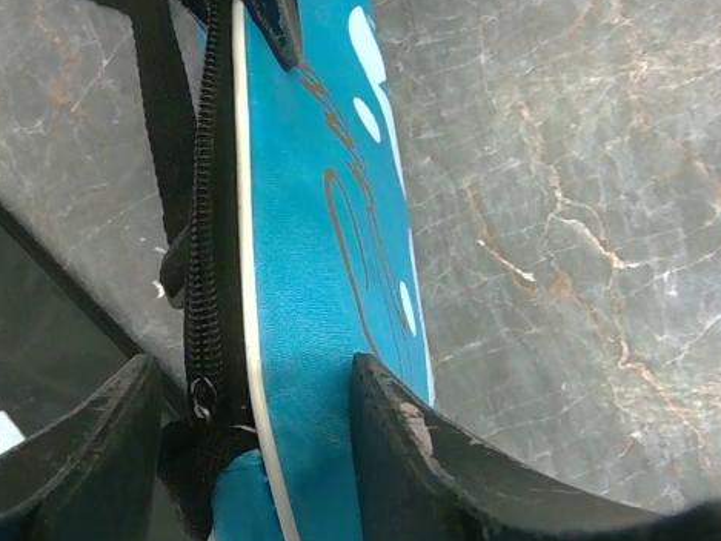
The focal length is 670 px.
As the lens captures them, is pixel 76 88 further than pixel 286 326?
Yes

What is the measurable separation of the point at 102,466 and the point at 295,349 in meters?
0.063

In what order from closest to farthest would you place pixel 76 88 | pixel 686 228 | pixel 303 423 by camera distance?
pixel 303 423
pixel 686 228
pixel 76 88

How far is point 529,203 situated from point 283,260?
22.2cm

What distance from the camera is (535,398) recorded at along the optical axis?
343 millimetres

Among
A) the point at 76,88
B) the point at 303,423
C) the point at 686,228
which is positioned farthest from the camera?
the point at 76,88

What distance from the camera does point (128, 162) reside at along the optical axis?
14.84 inches

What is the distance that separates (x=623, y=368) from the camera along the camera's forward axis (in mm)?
336

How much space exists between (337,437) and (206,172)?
0.064m

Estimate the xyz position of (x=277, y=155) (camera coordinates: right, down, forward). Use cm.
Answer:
(-2.0, -2.6, 15.3)

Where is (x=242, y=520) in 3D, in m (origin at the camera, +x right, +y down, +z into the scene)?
(-0.024, 0.051, 0.132)

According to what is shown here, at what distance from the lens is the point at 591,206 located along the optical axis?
0.337 meters

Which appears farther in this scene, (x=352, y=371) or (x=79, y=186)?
(x=79, y=186)

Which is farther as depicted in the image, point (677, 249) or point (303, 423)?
point (677, 249)

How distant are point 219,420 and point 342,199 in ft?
0.232

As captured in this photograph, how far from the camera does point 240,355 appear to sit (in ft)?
0.436

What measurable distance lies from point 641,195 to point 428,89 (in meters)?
0.114

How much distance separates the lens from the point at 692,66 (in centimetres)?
32.9

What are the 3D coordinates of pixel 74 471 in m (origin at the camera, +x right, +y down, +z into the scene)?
(-0.036, 0.025, 0.079)

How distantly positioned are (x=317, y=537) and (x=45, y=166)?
0.335 m

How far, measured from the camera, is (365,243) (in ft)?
0.620

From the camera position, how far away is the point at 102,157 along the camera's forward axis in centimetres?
38.0

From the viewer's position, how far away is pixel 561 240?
1.114 ft
